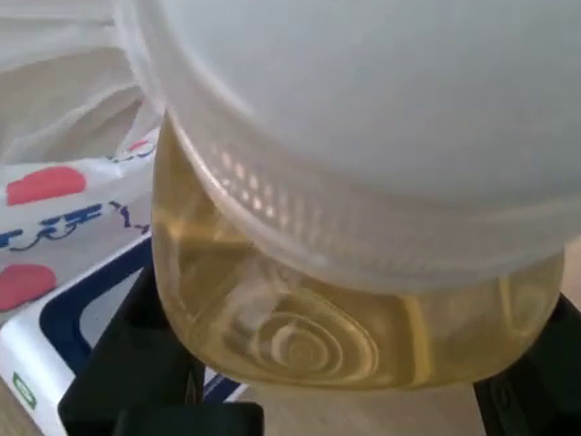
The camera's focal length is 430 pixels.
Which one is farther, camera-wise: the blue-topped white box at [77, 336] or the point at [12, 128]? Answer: The more distant is the point at [12, 128].
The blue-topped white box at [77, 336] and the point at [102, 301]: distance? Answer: About 0.018 m, straight-line.
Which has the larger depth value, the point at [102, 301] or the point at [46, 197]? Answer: The point at [102, 301] sits farther back.
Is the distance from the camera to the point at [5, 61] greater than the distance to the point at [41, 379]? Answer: Yes.
